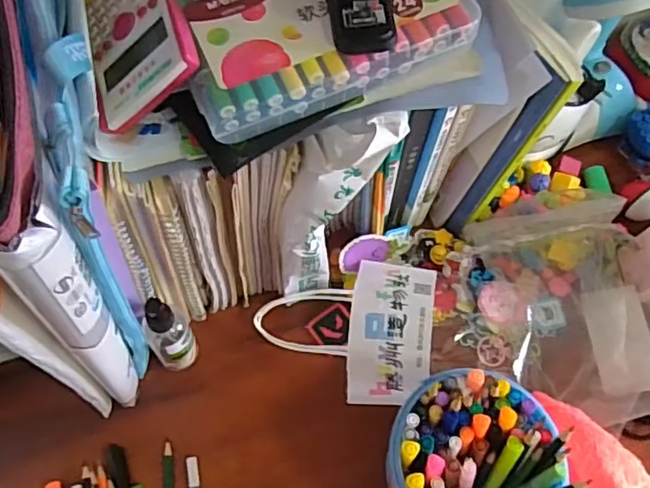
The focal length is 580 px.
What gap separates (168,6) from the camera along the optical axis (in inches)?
13.96

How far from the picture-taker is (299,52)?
356 millimetres

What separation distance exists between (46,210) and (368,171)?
215mm

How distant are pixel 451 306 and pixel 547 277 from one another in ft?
0.372

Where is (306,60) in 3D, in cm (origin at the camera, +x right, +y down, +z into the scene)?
(-1.2, -11.4, 35.7)

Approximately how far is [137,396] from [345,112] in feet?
1.178

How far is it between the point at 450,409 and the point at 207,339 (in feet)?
0.864

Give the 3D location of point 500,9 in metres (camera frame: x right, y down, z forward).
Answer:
(0.132, -0.178, 0.431)

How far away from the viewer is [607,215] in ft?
1.991

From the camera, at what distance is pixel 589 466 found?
0.511 m

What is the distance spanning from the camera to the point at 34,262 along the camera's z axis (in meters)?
0.285

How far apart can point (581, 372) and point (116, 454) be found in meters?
0.445

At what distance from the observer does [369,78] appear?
14.53 inches

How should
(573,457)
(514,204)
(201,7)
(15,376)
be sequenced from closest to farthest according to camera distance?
(201,7)
(573,457)
(15,376)
(514,204)

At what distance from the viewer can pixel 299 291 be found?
1.951 ft

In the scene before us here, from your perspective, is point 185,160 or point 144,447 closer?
point 185,160

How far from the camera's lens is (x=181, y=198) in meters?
0.387

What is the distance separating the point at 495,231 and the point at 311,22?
0.345 meters

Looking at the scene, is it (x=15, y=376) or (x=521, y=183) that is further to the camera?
(x=521, y=183)

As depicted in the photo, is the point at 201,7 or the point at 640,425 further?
the point at 640,425

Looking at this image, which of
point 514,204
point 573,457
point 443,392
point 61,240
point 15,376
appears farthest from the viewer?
point 514,204

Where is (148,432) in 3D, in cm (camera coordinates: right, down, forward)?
(-16.8, 17.8, 56.4)

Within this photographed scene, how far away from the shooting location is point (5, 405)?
1.858 ft
